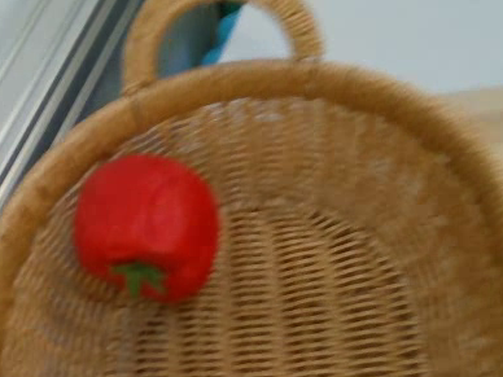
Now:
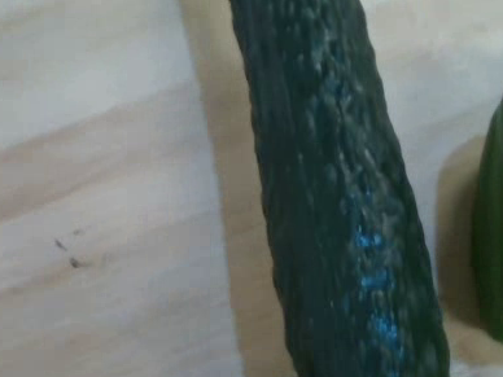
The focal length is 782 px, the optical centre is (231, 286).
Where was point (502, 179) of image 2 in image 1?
out of view
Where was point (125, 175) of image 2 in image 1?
out of view
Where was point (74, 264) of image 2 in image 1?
out of view
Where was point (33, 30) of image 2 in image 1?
out of view
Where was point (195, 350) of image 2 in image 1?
out of view
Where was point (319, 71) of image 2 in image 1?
out of view
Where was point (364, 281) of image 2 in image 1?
out of view
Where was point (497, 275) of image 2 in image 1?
out of view
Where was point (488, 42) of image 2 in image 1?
out of view
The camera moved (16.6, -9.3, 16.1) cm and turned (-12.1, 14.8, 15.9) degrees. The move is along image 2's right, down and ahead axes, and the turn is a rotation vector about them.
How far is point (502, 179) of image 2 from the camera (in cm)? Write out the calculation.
In image 1: out of view, so can't triangulate
Depth ≈ 21.8 cm
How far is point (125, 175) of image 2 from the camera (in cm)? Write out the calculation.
In image 1: out of view, so can't triangulate
Depth ≈ 27.0 cm
